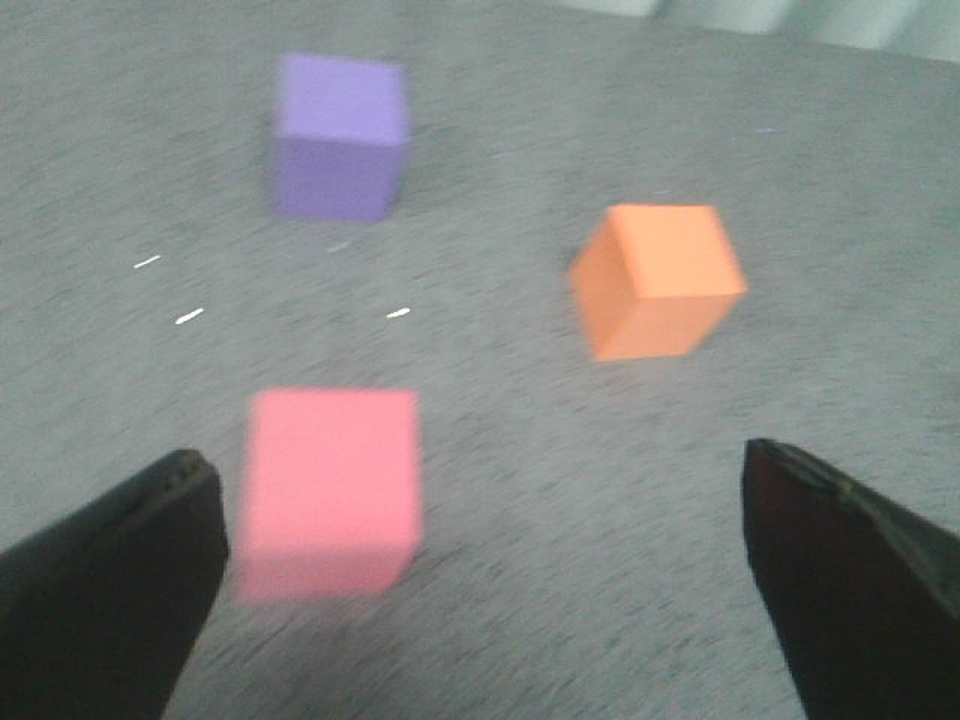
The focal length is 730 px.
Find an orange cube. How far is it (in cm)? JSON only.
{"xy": [654, 278], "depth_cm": 36.5}
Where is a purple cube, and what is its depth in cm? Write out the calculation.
Position in the image: (341, 134)
Opposite edges: (337, 217), (346, 59)
Size in the image = √((346 − 337)² + (217 − 59)²) = 158 px
Actual size ≈ 8.4 cm
Depth = focal length × actual size / size in the image = 730 × 8.4 / 158 = 38.8 cm
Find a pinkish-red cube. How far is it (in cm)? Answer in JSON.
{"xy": [332, 521], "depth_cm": 25.8}
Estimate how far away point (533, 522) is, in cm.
34.3
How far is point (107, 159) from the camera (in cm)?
39.5
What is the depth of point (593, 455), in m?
0.372
